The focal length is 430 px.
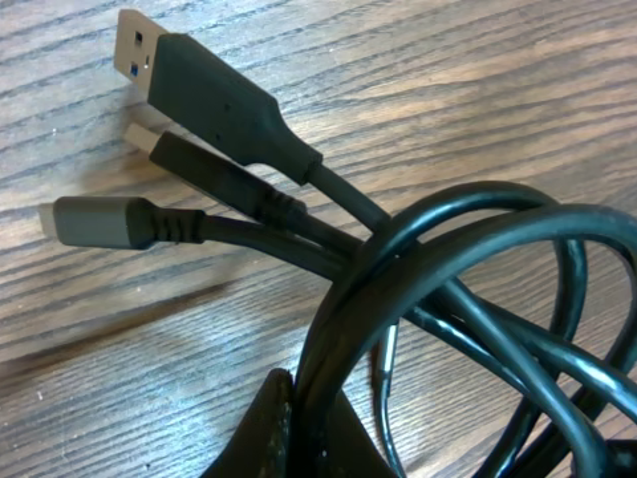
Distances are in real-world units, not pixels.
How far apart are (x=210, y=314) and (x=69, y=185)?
63 mm

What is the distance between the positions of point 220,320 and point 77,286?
49mm

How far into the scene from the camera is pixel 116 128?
134 millimetres

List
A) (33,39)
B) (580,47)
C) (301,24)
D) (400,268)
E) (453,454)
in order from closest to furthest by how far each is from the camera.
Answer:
(400,268) → (33,39) → (301,24) → (580,47) → (453,454)

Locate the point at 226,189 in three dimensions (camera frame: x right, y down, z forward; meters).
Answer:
(-0.024, -0.013, 0.110)

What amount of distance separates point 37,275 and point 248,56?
99 millimetres

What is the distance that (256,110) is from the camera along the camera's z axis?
0.096 metres

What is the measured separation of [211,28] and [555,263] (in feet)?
0.574

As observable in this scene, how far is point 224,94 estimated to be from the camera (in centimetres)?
9.5

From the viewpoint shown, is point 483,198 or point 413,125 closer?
point 483,198

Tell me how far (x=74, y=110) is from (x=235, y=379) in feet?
0.353

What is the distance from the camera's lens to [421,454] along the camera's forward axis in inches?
7.85

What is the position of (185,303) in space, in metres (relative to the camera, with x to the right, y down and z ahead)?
(-0.047, 0.023, 0.152)

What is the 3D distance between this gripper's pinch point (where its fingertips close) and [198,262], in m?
0.072

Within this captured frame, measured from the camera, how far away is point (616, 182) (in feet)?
0.659

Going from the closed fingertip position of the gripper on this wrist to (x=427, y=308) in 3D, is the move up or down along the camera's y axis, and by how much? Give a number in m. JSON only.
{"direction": "up", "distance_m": 0.021}

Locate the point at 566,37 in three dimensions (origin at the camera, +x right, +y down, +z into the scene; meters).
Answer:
(0.101, -0.082, 0.177)

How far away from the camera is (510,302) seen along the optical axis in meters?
0.196

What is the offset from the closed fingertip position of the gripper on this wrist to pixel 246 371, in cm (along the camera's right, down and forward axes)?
(-2.5, 1.7, 6.9)

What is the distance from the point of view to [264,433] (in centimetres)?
6.4

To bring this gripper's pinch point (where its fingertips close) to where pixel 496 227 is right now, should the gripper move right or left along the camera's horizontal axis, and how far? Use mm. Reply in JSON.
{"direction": "right", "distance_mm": 31}

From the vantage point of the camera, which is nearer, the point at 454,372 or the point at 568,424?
the point at 568,424

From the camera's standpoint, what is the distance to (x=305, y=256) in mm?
107

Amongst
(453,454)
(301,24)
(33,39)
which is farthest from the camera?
(453,454)

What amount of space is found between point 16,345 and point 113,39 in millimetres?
103

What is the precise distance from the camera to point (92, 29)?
12.7 cm

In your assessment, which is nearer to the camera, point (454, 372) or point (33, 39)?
point (33, 39)
